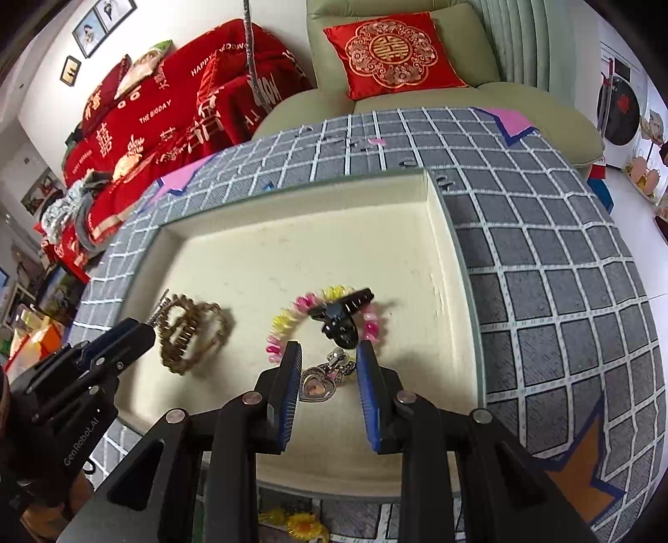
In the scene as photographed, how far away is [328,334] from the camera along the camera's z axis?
0.148 metres

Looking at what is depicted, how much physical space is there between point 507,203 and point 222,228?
279 millimetres

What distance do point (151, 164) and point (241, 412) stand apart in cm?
123.9

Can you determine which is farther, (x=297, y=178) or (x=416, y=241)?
(x=297, y=178)

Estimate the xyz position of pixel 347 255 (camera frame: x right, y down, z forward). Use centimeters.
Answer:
(1.5, -2.2, 19.1)

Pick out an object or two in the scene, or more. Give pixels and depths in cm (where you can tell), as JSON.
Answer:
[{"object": "cream tray", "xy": [292, 199], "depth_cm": 21.2}, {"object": "brown bead bracelet", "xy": [196, 338]}, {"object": "white grid", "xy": [543, 259], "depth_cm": 14.5}, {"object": "silver hair clip", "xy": [159, 308]}, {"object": "silver heart pendant", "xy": [317, 386], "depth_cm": 12.9}]

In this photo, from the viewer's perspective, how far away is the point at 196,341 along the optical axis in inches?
7.21

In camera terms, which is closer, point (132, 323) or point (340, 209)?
point (132, 323)

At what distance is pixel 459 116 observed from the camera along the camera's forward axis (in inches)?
10.94

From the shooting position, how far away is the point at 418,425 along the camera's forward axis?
0.214 ft

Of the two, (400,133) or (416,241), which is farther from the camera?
(400,133)

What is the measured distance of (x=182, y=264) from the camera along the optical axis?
24.5cm

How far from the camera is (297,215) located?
22.7cm

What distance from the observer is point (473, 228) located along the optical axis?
17.6 centimetres

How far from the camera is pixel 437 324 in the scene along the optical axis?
0.146 meters

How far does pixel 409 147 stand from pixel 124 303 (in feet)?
1.154

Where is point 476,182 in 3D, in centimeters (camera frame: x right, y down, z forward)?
(14.3, -9.8, 20.1)

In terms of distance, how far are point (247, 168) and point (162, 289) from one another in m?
0.199
